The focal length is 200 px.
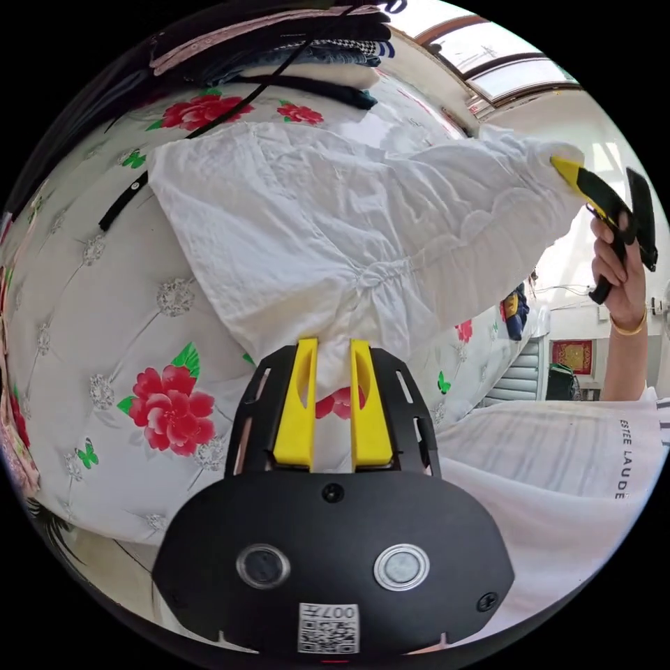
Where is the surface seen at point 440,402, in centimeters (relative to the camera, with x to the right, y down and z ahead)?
(21.6, 13.0, 36.9)

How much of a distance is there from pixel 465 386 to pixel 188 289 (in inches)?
22.77

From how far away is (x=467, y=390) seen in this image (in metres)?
0.430

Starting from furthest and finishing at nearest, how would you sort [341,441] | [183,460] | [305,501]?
[341,441] > [183,460] > [305,501]

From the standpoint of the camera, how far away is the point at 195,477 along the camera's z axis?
16.7 centimetres

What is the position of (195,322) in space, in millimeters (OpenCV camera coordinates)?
(-165, -21, 191)

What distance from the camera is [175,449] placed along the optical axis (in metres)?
0.163

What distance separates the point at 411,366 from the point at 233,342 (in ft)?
0.943

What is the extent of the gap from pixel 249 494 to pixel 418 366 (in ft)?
1.146

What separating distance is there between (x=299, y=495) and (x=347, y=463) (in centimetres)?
25.8

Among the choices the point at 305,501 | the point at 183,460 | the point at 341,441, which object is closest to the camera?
the point at 305,501

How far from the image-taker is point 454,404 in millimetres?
397

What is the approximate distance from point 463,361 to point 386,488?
48.4cm

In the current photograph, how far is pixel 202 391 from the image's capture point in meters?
0.190

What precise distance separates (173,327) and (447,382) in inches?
19.15

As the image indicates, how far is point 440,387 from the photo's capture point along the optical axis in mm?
372

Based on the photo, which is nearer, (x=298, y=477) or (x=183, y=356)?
(x=298, y=477)

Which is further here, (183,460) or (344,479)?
(183,460)

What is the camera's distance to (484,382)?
49.1 centimetres

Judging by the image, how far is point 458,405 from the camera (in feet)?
1.335

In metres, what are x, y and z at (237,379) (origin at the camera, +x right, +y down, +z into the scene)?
(-0.118, 0.045, 0.211)

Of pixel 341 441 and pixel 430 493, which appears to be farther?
pixel 341 441

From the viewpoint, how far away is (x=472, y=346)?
18.05 inches
